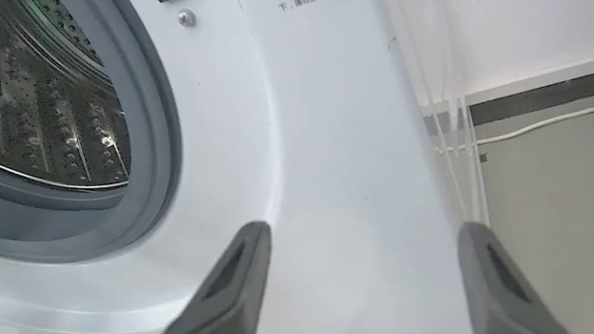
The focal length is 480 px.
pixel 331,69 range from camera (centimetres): 23.6
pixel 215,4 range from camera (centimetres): 24.9
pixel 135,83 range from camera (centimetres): 28.7
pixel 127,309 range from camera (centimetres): 44.8
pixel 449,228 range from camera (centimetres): 28.5
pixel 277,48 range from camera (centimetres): 23.6
